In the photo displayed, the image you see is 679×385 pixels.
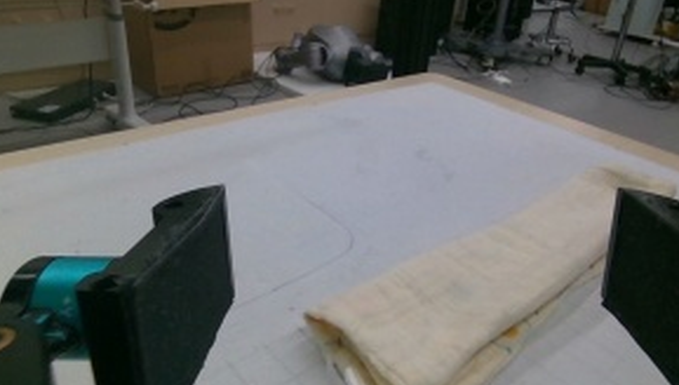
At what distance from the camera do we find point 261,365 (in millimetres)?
241

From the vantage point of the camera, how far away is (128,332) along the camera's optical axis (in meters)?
0.066

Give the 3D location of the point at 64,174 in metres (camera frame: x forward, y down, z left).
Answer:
(0.389, -0.013, 0.203)

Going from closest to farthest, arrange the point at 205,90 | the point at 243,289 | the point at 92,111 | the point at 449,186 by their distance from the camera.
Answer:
the point at 243,289, the point at 449,186, the point at 92,111, the point at 205,90

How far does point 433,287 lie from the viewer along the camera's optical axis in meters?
0.271

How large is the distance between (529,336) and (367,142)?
0.847ft

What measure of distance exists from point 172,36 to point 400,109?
198.4 centimetres

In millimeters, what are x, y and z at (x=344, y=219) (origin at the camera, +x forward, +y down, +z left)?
(358, 19, -4)

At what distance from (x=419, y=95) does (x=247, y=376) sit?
45.5 centimetres

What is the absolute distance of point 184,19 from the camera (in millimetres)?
2286

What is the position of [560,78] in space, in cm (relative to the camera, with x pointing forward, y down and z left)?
(319.3, -73.4, -142.1)

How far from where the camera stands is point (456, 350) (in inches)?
9.00

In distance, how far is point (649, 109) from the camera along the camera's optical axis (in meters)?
2.777

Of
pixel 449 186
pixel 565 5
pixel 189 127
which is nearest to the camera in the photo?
pixel 449 186

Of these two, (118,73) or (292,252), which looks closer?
(292,252)

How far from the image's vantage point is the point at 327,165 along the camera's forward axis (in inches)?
16.93

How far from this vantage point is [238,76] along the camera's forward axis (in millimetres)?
2606

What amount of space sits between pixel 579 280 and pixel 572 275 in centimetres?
3.3

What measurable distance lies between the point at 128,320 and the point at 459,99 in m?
0.588

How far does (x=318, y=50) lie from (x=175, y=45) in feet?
2.268

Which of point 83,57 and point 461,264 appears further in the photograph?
point 83,57

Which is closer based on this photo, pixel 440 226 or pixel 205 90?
pixel 440 226

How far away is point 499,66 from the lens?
10.814 ft
